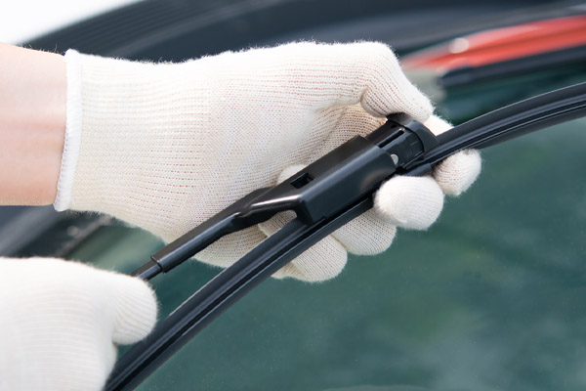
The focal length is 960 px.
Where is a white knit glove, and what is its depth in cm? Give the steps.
Pixel: (239, 142)
Opposite edges: (66, 136), (477, 153)
Size in pixels = √((477 − 66)² + (153 − 136)²) = 411 px
True size ≈ 19.9 cm
Depth = focal length × true size ÷ size in pixels = 960 × 19.9 ÷ 411 = 46.5 cm
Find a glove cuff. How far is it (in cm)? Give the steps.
Pixel: (70, 131)
Opposite edges: (64, 209), (76, 53)
Size in pixels = √((76 − 64)² + (209 − 53)²) = 156 px
True size ≈ 7.4 cm
Depth = focal length × true size ÷ size in pixels = 960 × 7.4 ÷ 156 = 45.5 cm
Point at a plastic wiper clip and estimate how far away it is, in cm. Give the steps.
Pixel: (313, 188)
Opposite edges: (134, 273), (430, 132)
Size in pixels = √((430 − 134)² + (273 − 132)²) = 328 px
True size ≈ 14.7 cm
Depth = focal length × true size ÷ size in pixels = 960 × 14.7 ÷ 328 = 43.0 cm
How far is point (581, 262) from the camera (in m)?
0.485
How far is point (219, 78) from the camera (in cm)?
46.6
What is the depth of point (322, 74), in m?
0.462
